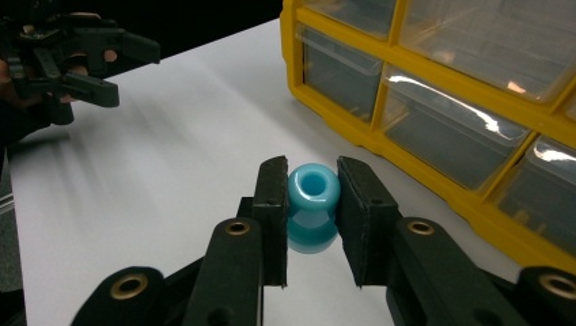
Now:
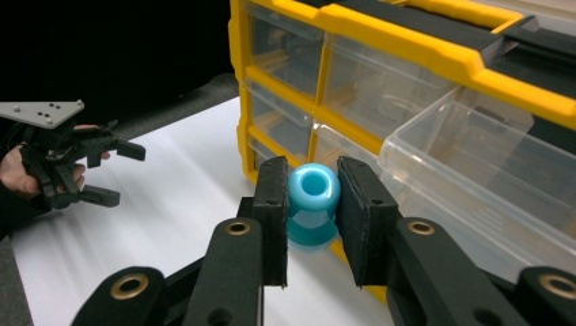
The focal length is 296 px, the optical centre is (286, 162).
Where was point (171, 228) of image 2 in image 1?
[195, 154]
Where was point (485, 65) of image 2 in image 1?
out of view
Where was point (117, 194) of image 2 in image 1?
[114, 86]
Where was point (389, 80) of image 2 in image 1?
out of view
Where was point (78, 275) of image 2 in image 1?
[77, 204]
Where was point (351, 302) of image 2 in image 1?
hidden
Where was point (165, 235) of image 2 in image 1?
[186, 162]
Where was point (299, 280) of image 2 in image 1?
hidden
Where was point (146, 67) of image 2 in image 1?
[182, 19]
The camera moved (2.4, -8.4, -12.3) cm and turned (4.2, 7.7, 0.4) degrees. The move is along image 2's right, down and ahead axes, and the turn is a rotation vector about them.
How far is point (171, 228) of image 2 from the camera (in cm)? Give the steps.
Match in image 1: (195, 154)
Lens distortion: small
Corrected for the turn = (195, 154) rotated by (-4.2, -7.7, -0.4) degrees = (149, 177)
Parallax in y = 177 - 228 = -51 px
Pixels from centre = 177 - 162 = 15 px
Depth = (focal length · move down - pixels from centre · move ahead) / parallax = (296 · (-8.4) - 15 · (-12.3)) / (-51) = (-2486.4 - (-184.5)) / (-51) = -2301.9 / (-51) = 45.1 cm
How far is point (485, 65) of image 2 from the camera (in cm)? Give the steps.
Match in image 1: out of view, so can't triangulate
Depth ≈ 19.2 cm
